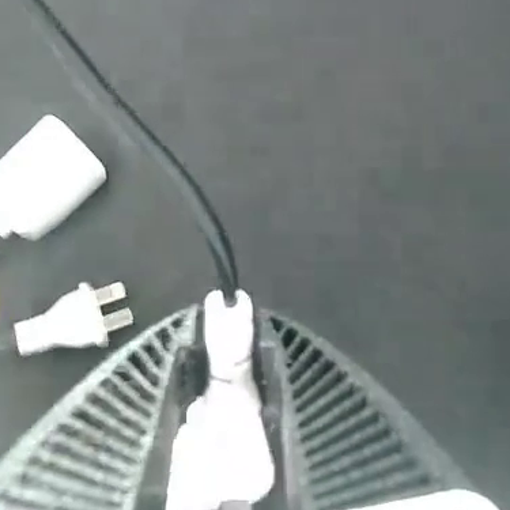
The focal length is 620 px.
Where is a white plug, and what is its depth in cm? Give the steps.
Position in the image: (48, 173)
Endpoints: (6, 154), (67, 215)
Apparent span = √((67 − 6)² + (215 − 154)²) = 86 px
Physical span ≈ 4.1 cm
Depth = focal length × physical span ÷ apparent span = 620 × 4.1 ÷ 86 = 29.6 cm
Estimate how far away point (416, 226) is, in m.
0.280
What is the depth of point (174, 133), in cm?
30.8
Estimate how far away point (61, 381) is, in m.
0.289
